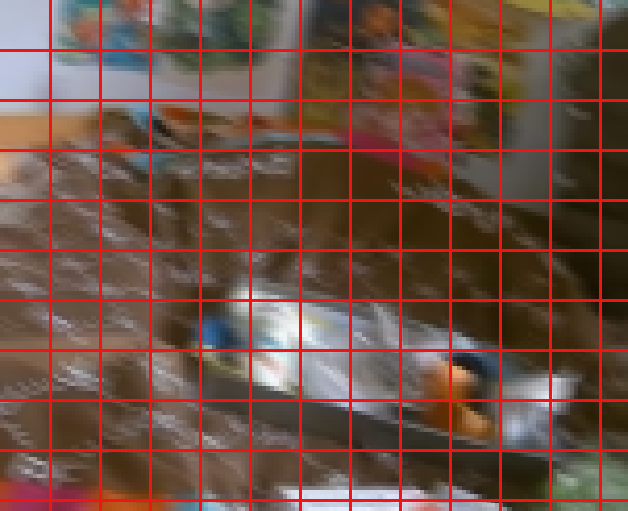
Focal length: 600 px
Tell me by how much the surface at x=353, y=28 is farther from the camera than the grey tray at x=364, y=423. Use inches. The surface at x=353, y=28 is farther by 32.3 inches.
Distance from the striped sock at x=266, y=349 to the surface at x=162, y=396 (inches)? 6.0 inches
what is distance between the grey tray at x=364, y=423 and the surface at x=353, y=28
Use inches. About 41.5 inches apart.
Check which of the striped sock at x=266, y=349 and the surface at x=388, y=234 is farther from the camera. I'd go with the surface at x=388, y=234.
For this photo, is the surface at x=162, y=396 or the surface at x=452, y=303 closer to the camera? The surface at x=162, y=396, I think.
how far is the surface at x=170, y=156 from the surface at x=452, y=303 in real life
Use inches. Around 22.4 inches, point to point.
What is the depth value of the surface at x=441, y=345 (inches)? Looks like 24.7 inches.
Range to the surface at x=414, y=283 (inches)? That's 32.3 inches.
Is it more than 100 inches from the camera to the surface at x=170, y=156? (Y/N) N
